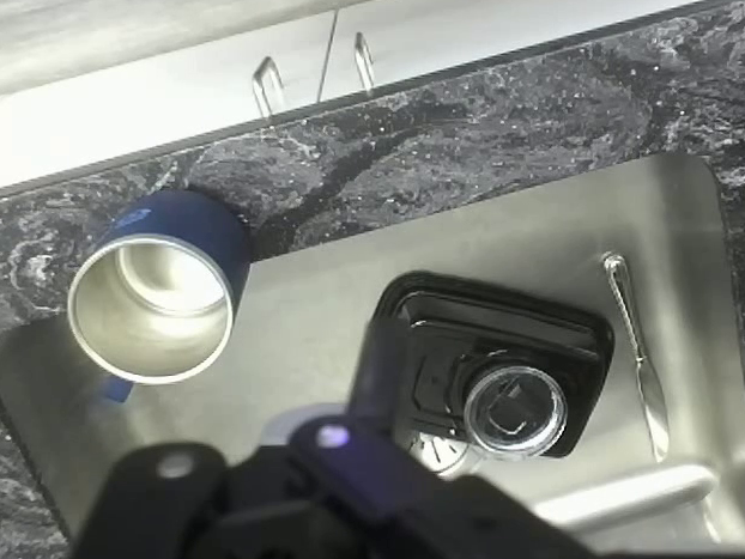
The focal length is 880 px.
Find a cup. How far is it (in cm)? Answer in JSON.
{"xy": [158, 285], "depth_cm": 56.9}
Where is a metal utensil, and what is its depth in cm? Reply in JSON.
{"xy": [653, 401], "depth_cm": 83.1}
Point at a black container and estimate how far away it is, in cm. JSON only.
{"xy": [483, 327], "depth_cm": 73.8}
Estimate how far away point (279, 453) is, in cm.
11.6
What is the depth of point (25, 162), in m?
0.599
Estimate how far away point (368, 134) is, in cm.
56.3
